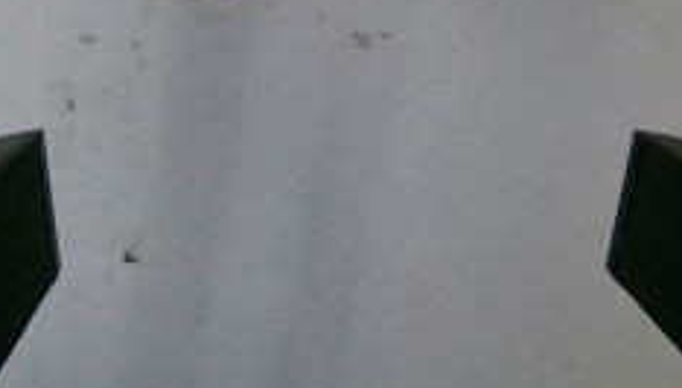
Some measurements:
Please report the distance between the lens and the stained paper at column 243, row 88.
The camera is 281 mm from the stained paper at column 243, row 88.
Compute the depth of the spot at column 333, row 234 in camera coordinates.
I'd say 288 mm.
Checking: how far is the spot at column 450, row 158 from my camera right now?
The camera is 282 mm from the spot at column 450, row 158.
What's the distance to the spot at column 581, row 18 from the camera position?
I'd say 273 mm.
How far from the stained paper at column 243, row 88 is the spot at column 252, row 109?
Roughly 10 mm in a straight line.
